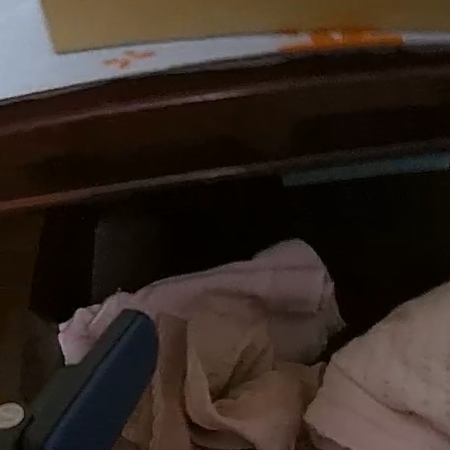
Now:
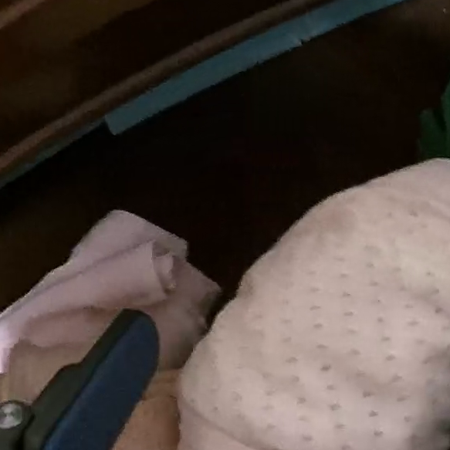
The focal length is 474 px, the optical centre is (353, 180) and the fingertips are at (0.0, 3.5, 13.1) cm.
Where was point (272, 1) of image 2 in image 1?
[443, 134]
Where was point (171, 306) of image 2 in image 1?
[314, 320]
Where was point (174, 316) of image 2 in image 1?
[310, 327]
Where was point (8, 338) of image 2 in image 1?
[182, 295]
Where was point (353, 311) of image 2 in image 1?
out of view
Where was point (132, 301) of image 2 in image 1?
[291, 304]
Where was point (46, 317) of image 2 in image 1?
[219, 292]
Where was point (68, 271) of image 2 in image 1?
[246, 266]
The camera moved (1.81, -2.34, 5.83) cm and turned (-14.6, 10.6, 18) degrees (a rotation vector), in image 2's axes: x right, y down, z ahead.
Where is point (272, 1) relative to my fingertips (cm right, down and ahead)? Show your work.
In image 1: (443, 134)
Lens distortion: too large to triangulate
Estimated depth ~ 12.5 cm
Right of the camera ~ -2.3 cm
Down from the camera ~ -5.0 cm
From the fingertips = (right, down, depth) - fingertips = (-2.3, -5.0, 12.5) - (0.0, 3.5, 13.1) = (-2.3, -8.5, -0.6) cm
Between the fingers? no
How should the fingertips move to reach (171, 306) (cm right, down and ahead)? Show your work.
In image 1: (314, 320)
Lens distortion: significant, but it mostly cancels in the depth
Without the rotation = (314, 320) rotated by (14.6, -10.6, -18) degrees = (254, 217)
Disparity in y = 217 - 306 = -89 px
Pixels from centre = 217 - 180 = 37 px
Depth = (focal length * move down - pixels from centre * move ahead) / disparity = (474 * (-2.34) - 37 * 5.83) / (-89) = (-1109.16 - 215.71) / (-89) = -1324.87 / (-89) = 14.9 cm
Right of the camera ~ -6.2 cm
Down from the camera ~ 4.3 cm
From the fingertips = (right, down, depth) - fingertips = (-6.2, 4.3, 14.9) - (0.0, 3.5, 13.1) = (-6.2, 0.8, 1.8) cm
Between the fingers? no
